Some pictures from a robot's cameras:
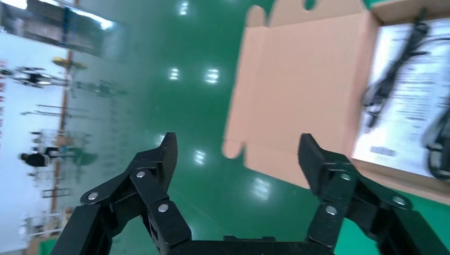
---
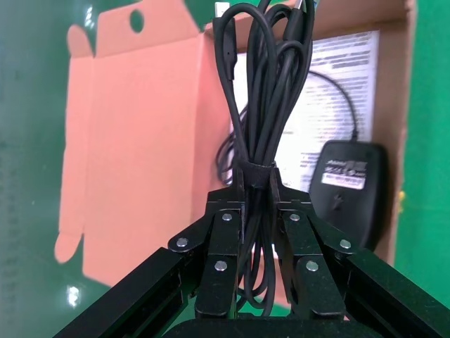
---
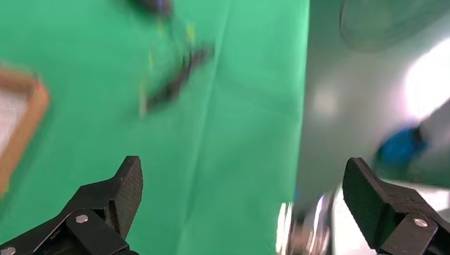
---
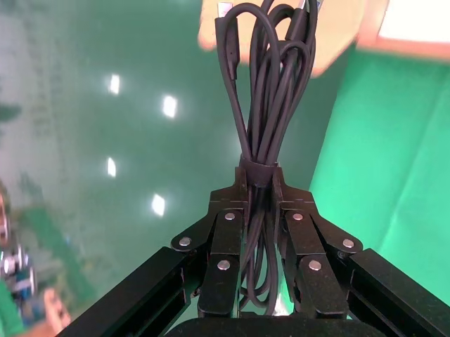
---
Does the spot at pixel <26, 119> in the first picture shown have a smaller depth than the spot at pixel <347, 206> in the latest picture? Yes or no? no
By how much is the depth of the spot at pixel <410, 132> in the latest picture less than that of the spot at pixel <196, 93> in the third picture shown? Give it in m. 0.162 meters
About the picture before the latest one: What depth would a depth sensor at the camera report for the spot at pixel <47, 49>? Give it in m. 0.493 meters
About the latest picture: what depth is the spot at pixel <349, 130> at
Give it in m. 0.375 meters
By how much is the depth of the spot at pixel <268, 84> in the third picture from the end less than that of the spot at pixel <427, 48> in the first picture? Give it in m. 0.160 meters
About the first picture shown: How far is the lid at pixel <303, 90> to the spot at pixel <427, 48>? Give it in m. 0.165 meters
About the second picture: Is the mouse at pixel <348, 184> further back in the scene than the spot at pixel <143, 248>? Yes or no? no
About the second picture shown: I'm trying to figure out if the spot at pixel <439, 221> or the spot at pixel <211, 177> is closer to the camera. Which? the spot at pixel <439, 221>
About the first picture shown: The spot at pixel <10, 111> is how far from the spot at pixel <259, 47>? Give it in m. 4.604 meters
